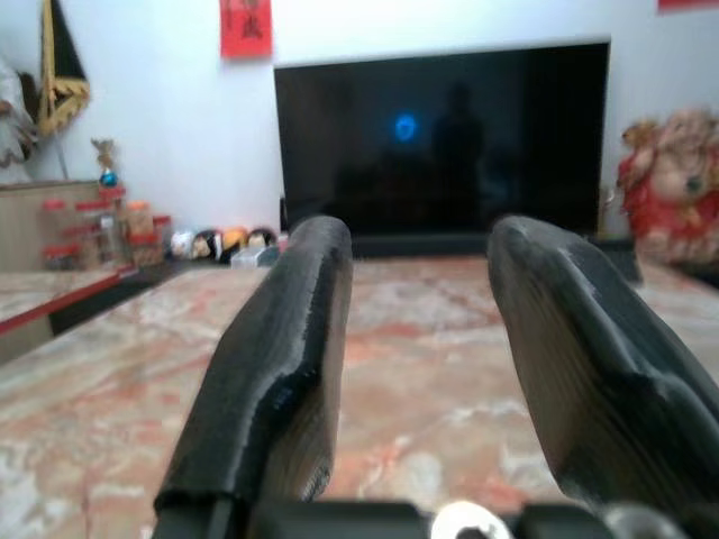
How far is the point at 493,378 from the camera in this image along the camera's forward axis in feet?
1.31

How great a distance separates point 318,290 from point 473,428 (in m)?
0.30

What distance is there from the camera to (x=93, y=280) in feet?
2.94

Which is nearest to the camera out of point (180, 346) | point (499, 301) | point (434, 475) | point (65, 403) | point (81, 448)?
point (499, 301)

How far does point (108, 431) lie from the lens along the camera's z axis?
1.185ft

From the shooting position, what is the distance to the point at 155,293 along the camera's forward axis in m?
0.77

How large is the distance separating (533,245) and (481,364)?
1.224ft

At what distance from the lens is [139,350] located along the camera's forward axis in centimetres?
52.1

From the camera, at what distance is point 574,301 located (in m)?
0.06

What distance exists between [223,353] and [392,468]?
0.859ft

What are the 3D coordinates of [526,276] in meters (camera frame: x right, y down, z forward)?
(0.028, 0.002, 0.077)

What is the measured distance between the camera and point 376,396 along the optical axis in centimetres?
38.5

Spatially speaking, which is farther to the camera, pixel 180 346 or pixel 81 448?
pixel 180 346

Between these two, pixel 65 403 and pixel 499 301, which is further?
pixel 65 403

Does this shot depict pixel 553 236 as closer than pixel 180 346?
Yes

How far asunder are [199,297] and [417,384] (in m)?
0.45

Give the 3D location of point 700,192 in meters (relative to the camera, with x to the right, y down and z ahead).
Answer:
(0.959, -0.215, 1.288)

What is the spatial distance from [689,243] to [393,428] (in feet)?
4.41

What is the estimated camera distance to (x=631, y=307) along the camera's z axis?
0.207 feet

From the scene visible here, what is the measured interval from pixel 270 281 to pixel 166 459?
12.09 inches

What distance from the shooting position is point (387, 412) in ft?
1.18

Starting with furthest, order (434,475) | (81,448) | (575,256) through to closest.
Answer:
(81,448), (434,475), (575,256)

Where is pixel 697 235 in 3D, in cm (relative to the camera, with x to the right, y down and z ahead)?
(96.4, -9.5, 130.8)
